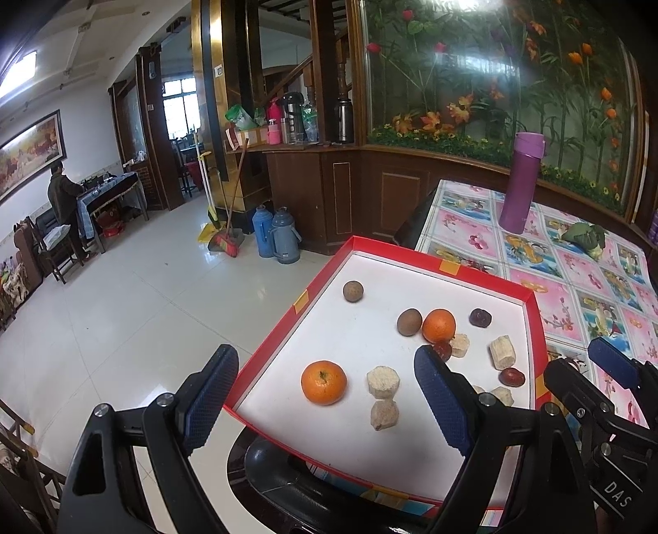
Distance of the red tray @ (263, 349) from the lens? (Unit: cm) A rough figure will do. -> 21 cm
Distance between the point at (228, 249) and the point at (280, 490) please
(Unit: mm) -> 1921 mm
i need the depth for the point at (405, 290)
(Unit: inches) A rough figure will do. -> 12 in
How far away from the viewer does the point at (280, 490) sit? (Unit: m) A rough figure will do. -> 0.14 m
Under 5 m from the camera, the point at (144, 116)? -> yes
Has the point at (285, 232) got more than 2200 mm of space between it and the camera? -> no
